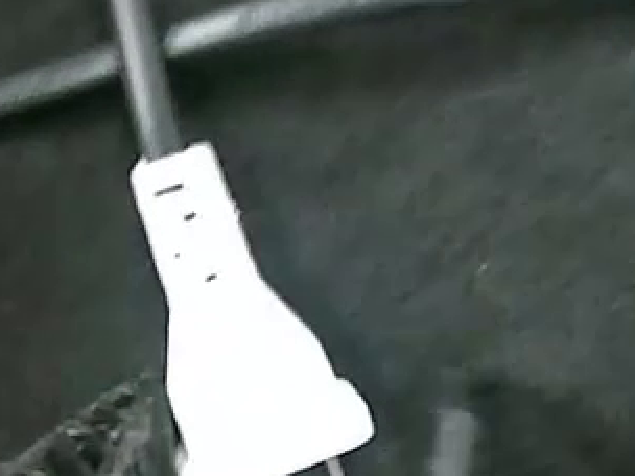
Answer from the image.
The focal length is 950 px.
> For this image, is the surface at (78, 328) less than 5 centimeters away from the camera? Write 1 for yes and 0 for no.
0
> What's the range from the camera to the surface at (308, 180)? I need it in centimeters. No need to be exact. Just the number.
12
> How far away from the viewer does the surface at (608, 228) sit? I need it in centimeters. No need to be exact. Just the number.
12
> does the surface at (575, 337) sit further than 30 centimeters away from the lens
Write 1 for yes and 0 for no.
0
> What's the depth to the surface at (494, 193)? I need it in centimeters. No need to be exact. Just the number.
12
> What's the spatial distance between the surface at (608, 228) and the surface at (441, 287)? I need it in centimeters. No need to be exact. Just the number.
2
